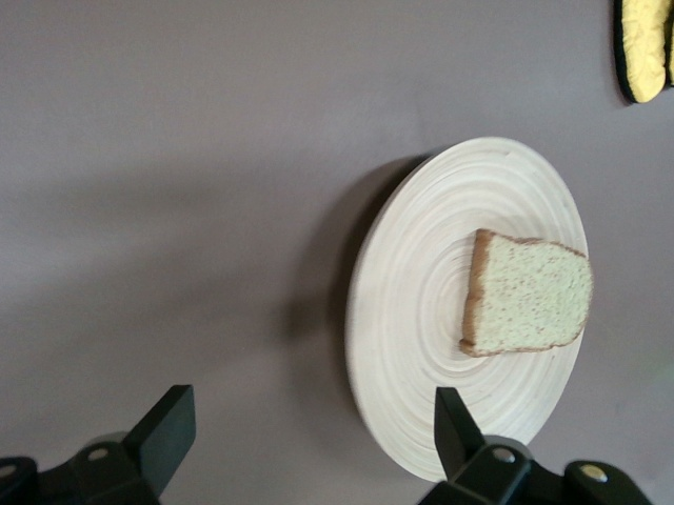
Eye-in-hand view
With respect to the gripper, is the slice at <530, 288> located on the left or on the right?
Confirmed: right.

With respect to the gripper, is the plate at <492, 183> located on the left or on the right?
Confirmed: right.

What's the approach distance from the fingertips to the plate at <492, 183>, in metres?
0.210 m from the fingertips.

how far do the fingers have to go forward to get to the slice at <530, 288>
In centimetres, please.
The slice at <530, 288> is 23.0 cm ahead.

